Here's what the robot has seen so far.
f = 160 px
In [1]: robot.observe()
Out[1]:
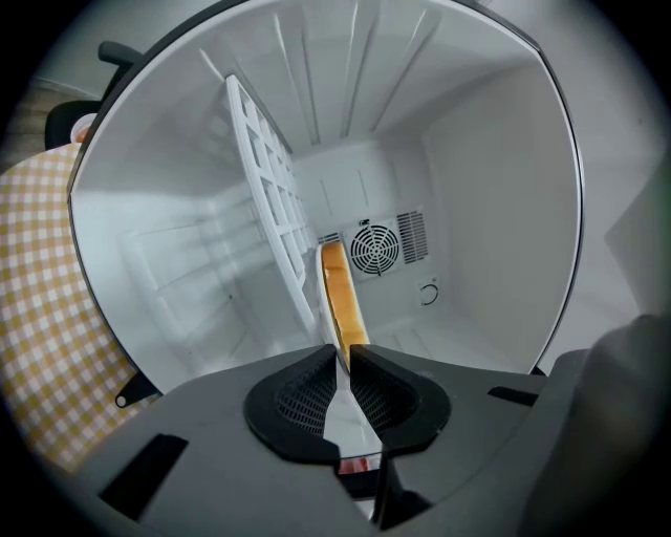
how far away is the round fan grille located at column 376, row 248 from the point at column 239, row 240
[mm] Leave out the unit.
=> 227
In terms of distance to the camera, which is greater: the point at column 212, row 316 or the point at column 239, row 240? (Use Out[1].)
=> point at column 239, row 240
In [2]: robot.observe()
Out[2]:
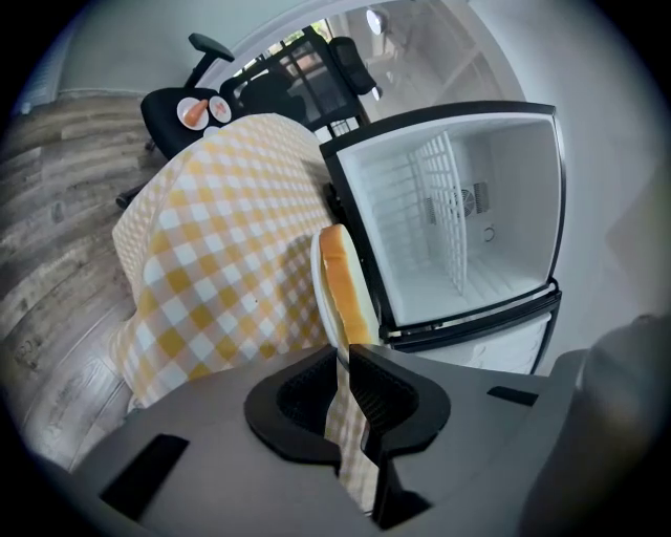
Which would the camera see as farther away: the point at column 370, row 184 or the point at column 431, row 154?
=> point at column 370, row 184
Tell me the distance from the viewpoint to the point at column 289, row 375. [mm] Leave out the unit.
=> 64
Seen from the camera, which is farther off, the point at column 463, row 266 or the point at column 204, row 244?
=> point at column 463, row 266
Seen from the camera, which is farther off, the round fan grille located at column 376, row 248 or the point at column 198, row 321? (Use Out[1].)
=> round fan grille located at column 376, row 248
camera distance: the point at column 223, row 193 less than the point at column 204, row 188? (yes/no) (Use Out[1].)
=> No.
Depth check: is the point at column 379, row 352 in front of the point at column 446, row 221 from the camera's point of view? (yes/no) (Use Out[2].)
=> Yes.
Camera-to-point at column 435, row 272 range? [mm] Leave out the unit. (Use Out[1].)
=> 275
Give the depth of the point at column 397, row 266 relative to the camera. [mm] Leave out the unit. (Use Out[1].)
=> 267
